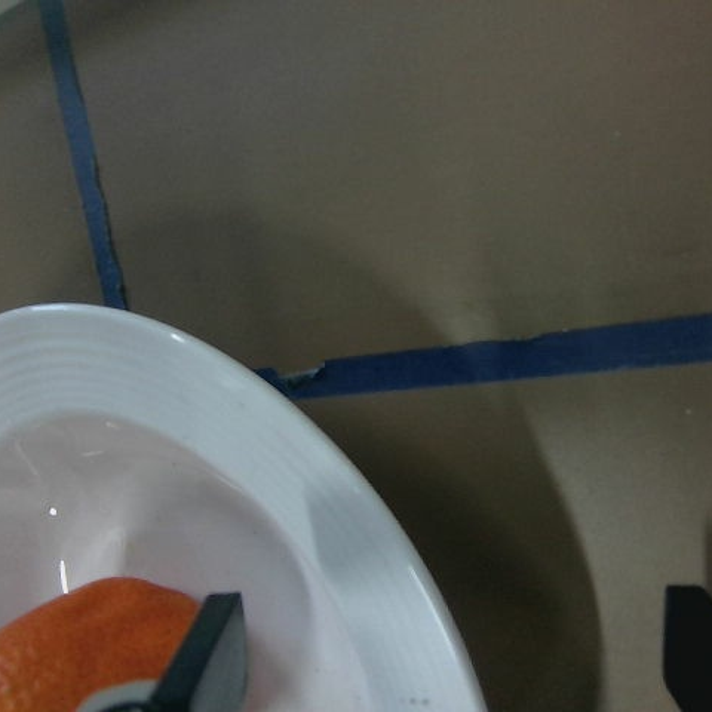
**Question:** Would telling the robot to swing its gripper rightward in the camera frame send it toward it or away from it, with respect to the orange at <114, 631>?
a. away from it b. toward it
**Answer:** a

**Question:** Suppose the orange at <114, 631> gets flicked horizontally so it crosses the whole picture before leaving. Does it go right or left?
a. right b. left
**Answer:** a

